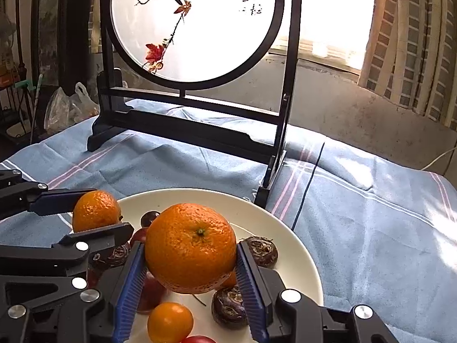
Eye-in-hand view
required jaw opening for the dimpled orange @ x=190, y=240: 4.1 cm.
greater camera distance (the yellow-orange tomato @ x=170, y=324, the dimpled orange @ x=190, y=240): The yellow-orange tomato.
